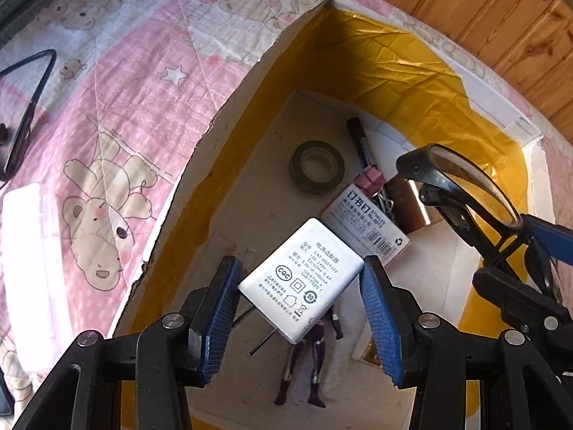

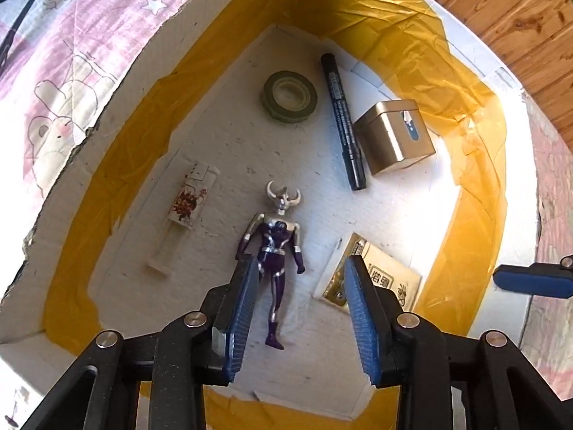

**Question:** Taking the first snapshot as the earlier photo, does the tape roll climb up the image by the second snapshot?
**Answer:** yes

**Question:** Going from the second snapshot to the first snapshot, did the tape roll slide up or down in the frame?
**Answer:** down

